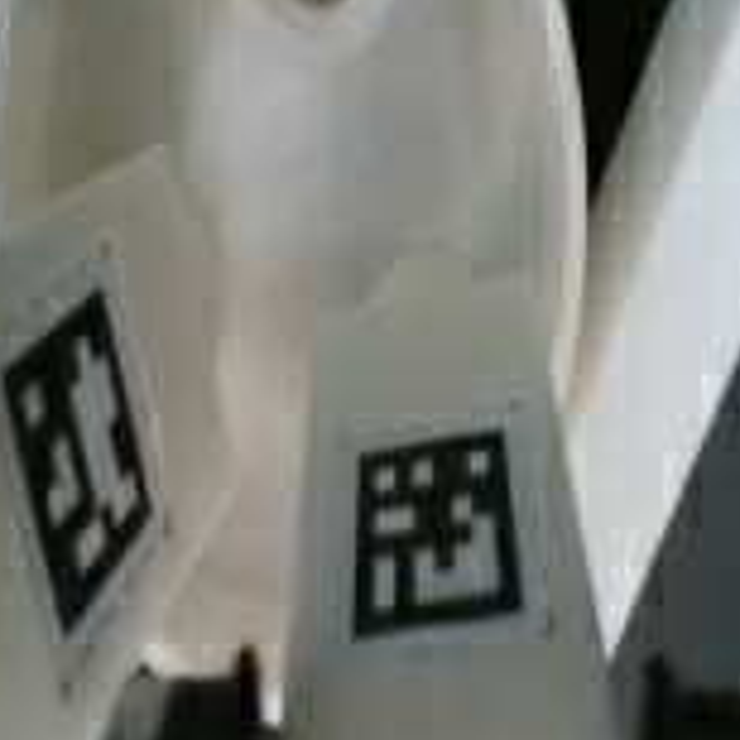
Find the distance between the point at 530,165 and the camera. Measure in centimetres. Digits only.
13.8
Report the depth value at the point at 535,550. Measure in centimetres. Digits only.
9.0
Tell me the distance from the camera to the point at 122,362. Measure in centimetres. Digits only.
10.9
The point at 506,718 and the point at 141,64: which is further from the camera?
point at 141,64
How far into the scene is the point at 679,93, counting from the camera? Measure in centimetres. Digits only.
12.8
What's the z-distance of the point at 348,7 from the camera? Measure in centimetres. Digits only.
12.4
